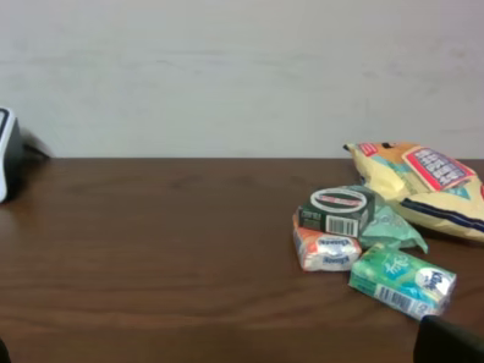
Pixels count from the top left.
**Judging by the image, how wide do you think the packet at (394, 276) is (cm)?**
Roughly 4.7 cm.

**how far the barcode at (342, 226) from the packet at (394, 276)
Report lengths in cm.**
Roughly 7.1 cm.

**Could you check which is nearer to the camera, the barcode at (342, 226) or the yellow snack bag?**
The barcode.

